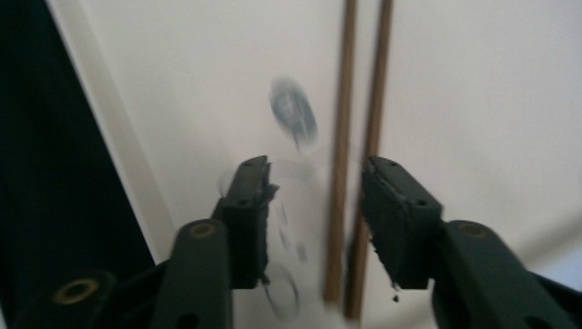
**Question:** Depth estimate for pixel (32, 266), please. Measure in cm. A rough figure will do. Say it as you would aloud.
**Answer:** fourteen centimetres

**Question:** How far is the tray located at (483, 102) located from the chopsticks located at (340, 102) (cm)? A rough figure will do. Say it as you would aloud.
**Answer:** seven centimetres

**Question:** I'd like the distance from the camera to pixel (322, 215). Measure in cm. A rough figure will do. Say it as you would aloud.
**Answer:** fourteen centimetres

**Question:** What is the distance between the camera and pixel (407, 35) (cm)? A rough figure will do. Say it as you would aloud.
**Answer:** fifteen centimetres

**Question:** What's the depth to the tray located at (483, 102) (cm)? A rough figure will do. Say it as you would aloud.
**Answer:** fifteen centimetres

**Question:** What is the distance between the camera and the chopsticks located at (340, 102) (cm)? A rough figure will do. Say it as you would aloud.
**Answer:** fourteen centimetres

